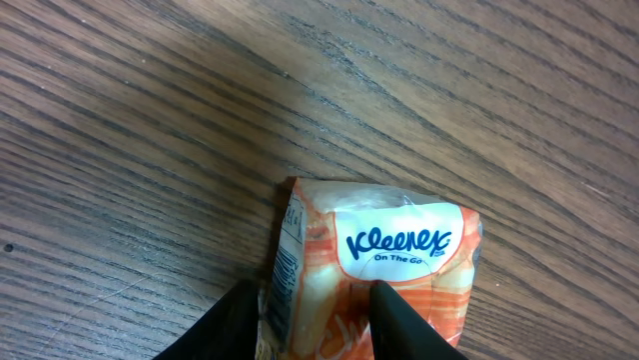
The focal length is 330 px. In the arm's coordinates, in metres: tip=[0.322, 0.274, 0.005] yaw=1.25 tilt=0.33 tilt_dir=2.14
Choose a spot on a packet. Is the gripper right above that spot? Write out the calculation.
Packet: at (366, 233)
Where the gripper would land: (316, 297)
Gap right in the picture: about 0.011 m
Gap up in the picture: about 0.023 m
Picture right, in the arm's axes = (cos(yaw), sin(yaw)) = (cos(1.25), sin(1.25)) = (0.315, 0.949)
Picture up, in the arm's axes = (-sin(yaw), cos(yaw)) = (-0.949, 0.315)
Move = gap right * picture right + gap up * picture up = 0.011 * (0.315, 0.949) + 0.023 * (-0.949, 0.315) = (-0.018, 0.018) m
New position = tip + move = (0.322, 0.274) + (-0.018, 0.018) = (0.304, 0.292) m
Distance to move = sqrt((-0.018)^2 + 0.018^2) = 0.025 m
Lined up (within 0.02 m)? 0.025 >= 0.02, so no
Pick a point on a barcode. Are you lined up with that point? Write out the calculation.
Barcode: at (278, 313)
Where the gripper would land: (316, 297)
Gap right in the picture: about -0.011 m
Gap up in the picture: about -0.001 m
Picture right, in the arm's axes = (cos(yaw), sin(yaw)) = (cos(1.25), sin(1.25)) = (0.315, 0.949)
Picture up, in the arm's axes = (-sin(yaw), cos(yaw)) = (-0.949, 0.315)
Move = gap right * picture right + gap up * picture up = -0.011 * (0.315, 0.949) + (-0.001) * (-0.949, 0.315) = (-0.003, -0.011) m
New position = tip + move = (0.322, 0.274) + (-0.003, -0.011) = (0.319, 0.263) m
Distance to move = sqrt((-0.003)^2 + (-0.011)^2) = 0.011 m
Lined up (within 0.02 m)? 0.011 < 0.02, so yes
